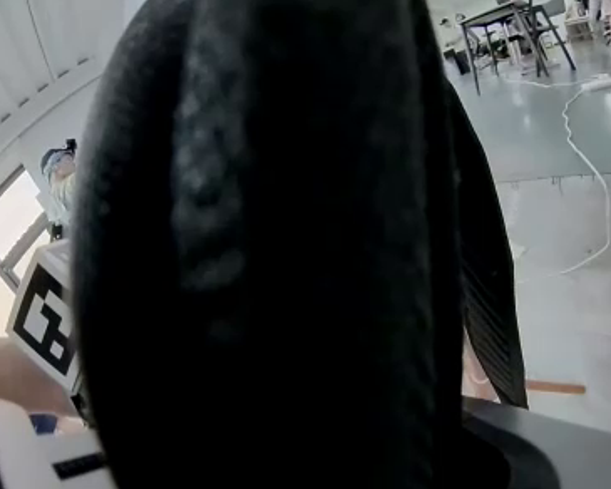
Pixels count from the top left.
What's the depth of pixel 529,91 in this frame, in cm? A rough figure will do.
123 centimeters

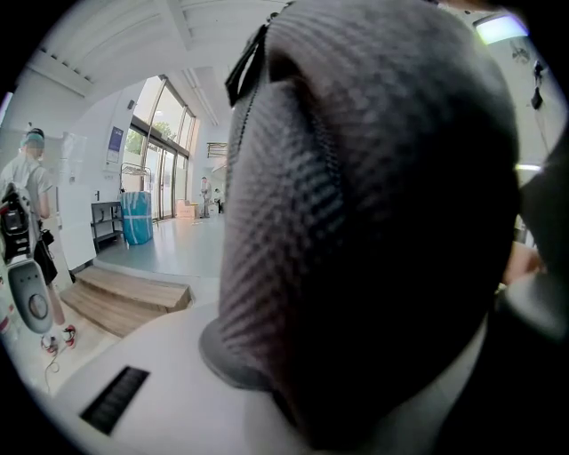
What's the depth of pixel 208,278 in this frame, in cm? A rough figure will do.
122 centimeters

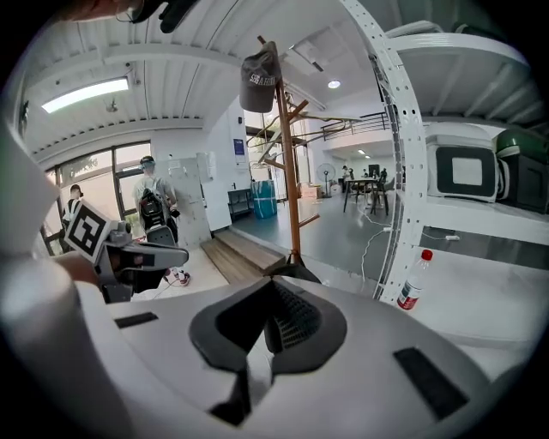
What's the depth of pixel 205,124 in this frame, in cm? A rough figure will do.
253 centimeters

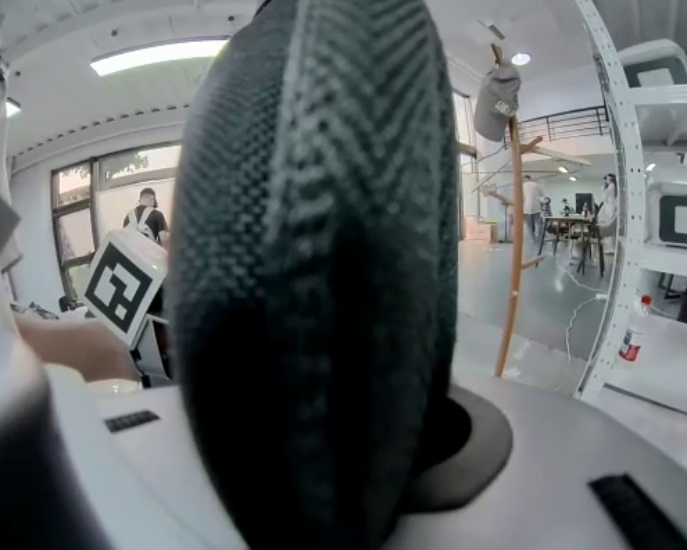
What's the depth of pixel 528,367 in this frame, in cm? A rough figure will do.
106 centimeters

